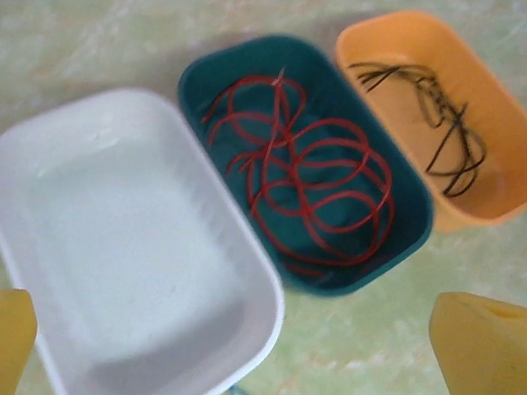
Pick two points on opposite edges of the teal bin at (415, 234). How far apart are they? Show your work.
Actual size ≈ 24.3 cm
Opposite edges: (240, 44), (380, 274)
Size in the image = √((380 - 240)² + (274 - 44)²) = 269 px
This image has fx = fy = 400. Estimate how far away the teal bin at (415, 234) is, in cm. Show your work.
Distance = focal length · actual size / size in the image = 400 · 24.3 / 269 = 36.1 cm
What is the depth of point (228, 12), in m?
0.50
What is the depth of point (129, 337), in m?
0.32
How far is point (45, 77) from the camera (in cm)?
41.4
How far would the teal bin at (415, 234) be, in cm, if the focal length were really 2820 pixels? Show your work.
Distance = focal length · actual size / size in the image = 2820 · 24.3 / 269 = 254.7 cm
